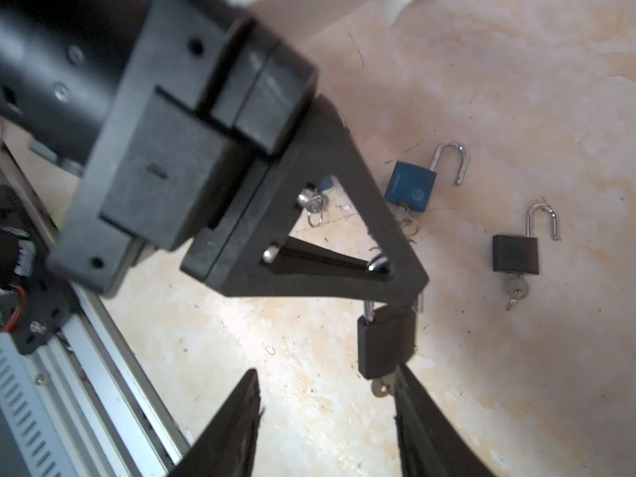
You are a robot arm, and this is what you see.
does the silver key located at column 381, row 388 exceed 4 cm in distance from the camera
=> Yes.
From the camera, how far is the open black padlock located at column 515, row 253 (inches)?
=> 8.3 in.
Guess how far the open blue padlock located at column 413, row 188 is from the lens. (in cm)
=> 23.4 cm.
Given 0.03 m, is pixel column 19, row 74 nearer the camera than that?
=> No.
